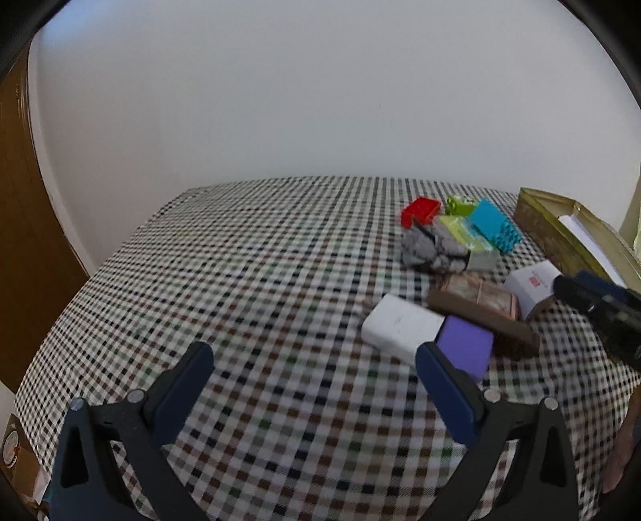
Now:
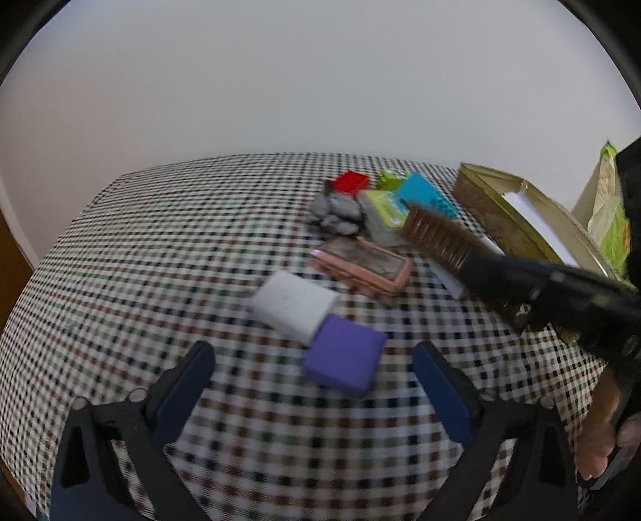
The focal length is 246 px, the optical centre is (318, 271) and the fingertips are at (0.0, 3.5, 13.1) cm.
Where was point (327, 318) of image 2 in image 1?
[435, 339]
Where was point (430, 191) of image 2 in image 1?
[500, 218]
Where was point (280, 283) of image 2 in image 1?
[388, 306]
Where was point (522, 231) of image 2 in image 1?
[578, 254]
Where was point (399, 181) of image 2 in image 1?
[467, 206]
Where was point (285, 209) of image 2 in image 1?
[365, 231]
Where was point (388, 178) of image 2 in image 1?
[457, 204]
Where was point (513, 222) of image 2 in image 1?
[570, 245]
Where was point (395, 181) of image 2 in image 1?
[463, 206]
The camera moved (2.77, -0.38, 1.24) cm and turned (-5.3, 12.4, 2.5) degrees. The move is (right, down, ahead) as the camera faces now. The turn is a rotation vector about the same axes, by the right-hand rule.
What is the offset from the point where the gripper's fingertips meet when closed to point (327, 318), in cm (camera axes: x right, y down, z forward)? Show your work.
Same point in image 1: (435, 339)
Lens distortion: too large to triangulate
Depth ≈ 15.0 cm
Right of the camera = (x − centre x) × depth ÷ focal length = (327 − 318) × 15.0 ÷ 246 = 0.5 cm
Down from the camera = (y − centre y) × depth ÷ focal length = (318 − 271) × 15.0 ÷ 246 = 2.9 cm
Offset = (right, down, depth) − fingertips = (0.5, 2.9, 15.0) − (0.0, 3.5, 13.1) = (0.5, -0.6, 1.9) cm
Between the fingers? no
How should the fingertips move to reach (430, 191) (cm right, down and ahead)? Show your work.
Same point in image 1: (500, 218)
Lens distortion: too large to triangulate
Depth ≈ 20.9 cm
Right of the camera ≈ 10.7 cm
Down from the camera ≈ -7.7 cm
Offset = (right, down, depth) − fingertips = (10.7, -7.7, 20.9) − (0.0, 3.5, 13.1) = (10.7, -11.2, 7.8) cm
Between the fingers? no
